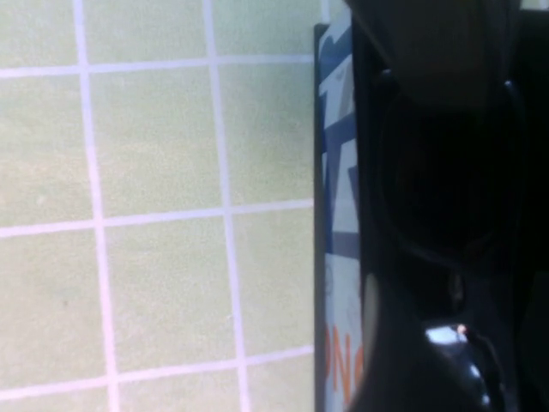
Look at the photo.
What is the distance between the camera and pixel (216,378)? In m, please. 0.166 m
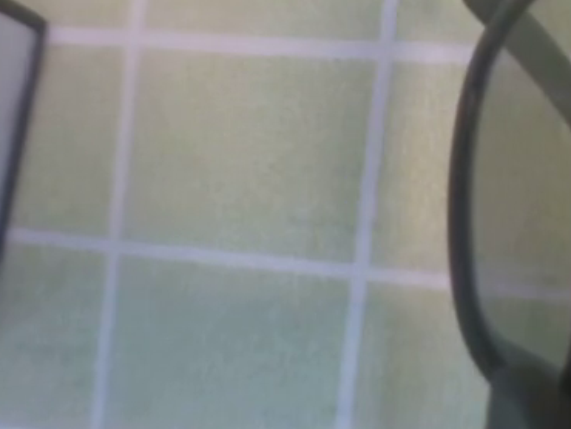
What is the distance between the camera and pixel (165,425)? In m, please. 0.176 m
